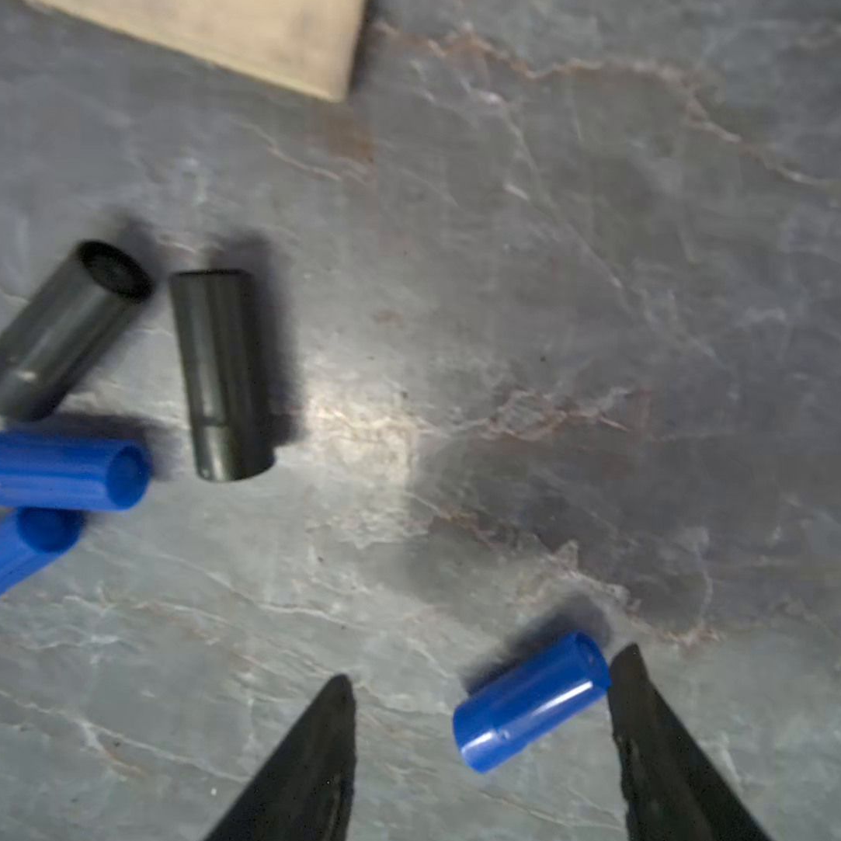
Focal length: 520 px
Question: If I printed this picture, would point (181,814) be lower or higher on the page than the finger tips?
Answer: Lower.

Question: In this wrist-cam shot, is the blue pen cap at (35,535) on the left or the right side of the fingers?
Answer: Left.

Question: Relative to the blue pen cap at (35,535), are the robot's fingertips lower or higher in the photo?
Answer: Lower.

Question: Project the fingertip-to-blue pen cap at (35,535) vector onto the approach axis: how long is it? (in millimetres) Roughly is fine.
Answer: 23 mm.

